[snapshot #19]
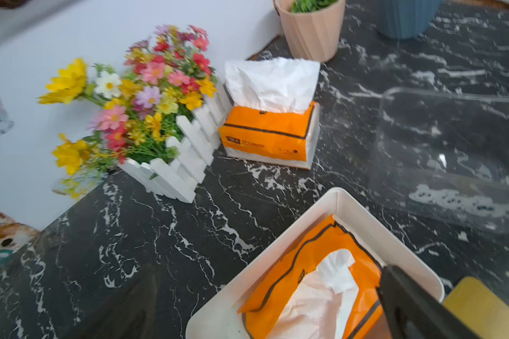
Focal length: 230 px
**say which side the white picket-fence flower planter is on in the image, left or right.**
left

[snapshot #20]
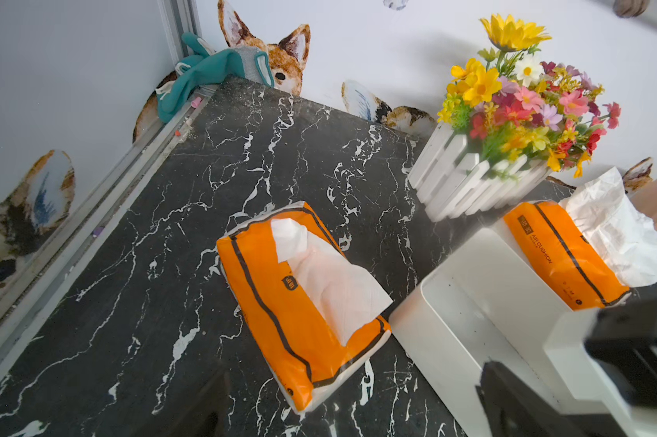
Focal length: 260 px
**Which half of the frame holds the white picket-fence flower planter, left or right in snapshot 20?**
right

